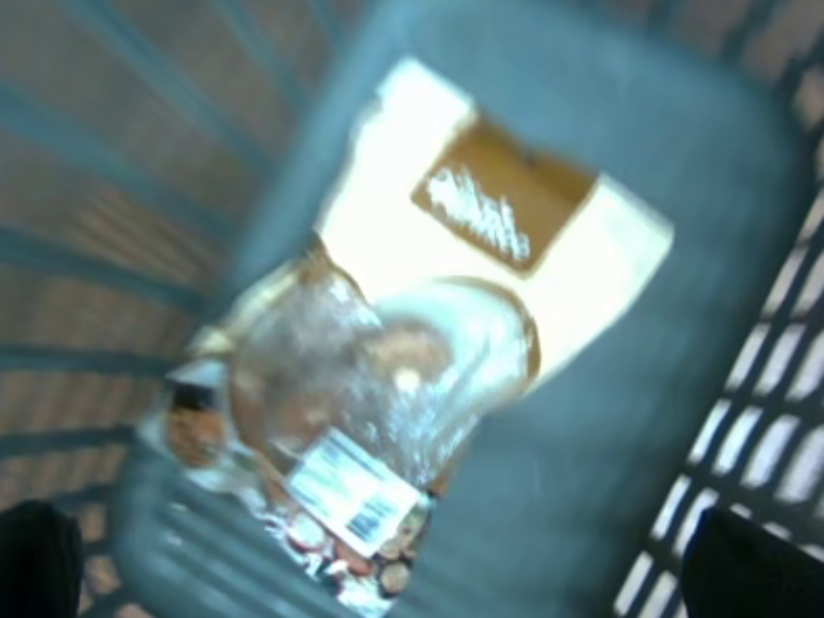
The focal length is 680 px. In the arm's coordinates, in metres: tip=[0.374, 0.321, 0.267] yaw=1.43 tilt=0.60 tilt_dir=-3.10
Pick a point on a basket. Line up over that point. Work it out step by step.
Basket: pixel (28, 111)
Spot straight below the gripper: (423, 438)
Offset right in the image ≈ -0.107 m
Offset up in the image ≈ 0.101 m
Image right, in the arm's axes = (cos(yaw), sin(yaw)) = (cos(1.43), sin(1.43)) = (0.140, 0.990)
Image up, in the arm's axes = (-sin(yaw), cos(yaw)) = (-0.990, 0.140)
Move = offset right · image right + offset up · image up = -0.107 · (0.140, 0.990) + 0.101 · (-0.990, 0.140) = (-0.115, -0.092) m
Goal = tip + move = (0.374, 0.321) + (-0.115, -0.092) = (0.259, 0.229) m
Length of the move = √((-0.115)² + (-0.092)²) = 0.147 m
Lined up before moving (within 0.02 m)? 0.147 ≥ 0.02, so no
